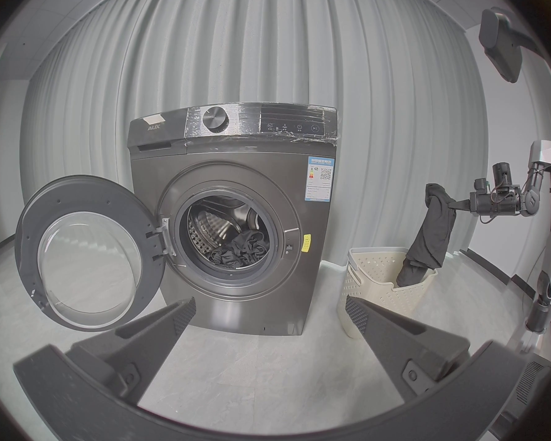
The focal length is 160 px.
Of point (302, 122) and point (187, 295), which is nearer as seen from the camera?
point (302, 122)

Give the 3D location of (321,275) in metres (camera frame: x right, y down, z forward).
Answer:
(0.315, 0.378, 1.048)

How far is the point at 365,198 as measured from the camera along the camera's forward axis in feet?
3.288

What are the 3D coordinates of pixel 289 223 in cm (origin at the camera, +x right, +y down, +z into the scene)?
(3.8, 0.9, 43.9)

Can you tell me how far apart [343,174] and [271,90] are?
67.0 cm

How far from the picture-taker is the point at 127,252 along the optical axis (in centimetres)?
33.5

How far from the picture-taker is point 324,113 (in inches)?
13.14

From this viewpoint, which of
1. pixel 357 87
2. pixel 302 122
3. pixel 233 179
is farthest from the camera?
pixel 357 87

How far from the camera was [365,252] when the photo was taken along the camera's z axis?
0.709 metres

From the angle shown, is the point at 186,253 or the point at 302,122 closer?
the point at 302,122

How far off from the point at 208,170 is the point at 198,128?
112 mm

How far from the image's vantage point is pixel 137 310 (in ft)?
1.207

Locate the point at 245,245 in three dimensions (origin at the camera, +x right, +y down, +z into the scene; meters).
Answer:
(-0.123, 0.103, 0.648)

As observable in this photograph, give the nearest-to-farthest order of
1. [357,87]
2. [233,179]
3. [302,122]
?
[302,122]
[233,179]
[357,87]

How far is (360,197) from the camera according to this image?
3.117 ft

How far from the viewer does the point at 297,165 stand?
1.233 feet

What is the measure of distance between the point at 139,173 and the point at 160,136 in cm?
13.9

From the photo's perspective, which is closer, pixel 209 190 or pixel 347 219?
pixel 209 190

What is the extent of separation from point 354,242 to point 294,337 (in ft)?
2.596

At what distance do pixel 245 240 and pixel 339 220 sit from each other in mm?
697

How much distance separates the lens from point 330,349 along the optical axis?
558mm

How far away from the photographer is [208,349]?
1.713 feet

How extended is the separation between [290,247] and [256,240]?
0.758 ft
